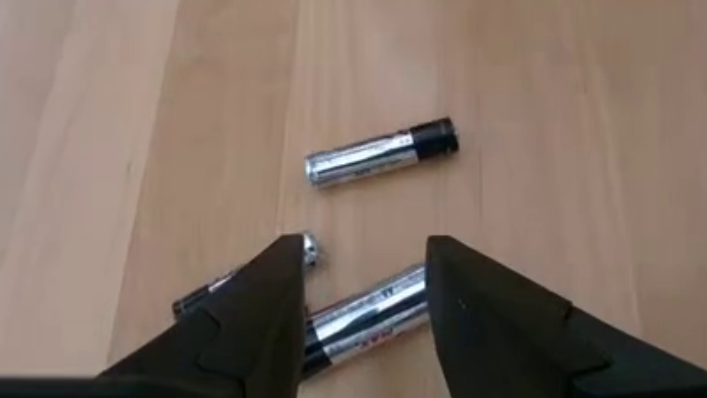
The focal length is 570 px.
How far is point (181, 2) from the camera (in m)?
0.210
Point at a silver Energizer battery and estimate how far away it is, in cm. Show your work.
Pixel: (391, 151)
Endpoints: (306, 174), (454, 134)
Span in pixels = √((454 - 306)² + (174 - 134)²) = 153 px
Physical span ≈ 4.2 cm
Distance = focal length · physical span / span in pixels = 570 · 4.2 / 153 = 15.6 cm
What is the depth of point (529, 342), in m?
0.067
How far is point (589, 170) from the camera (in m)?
0.149
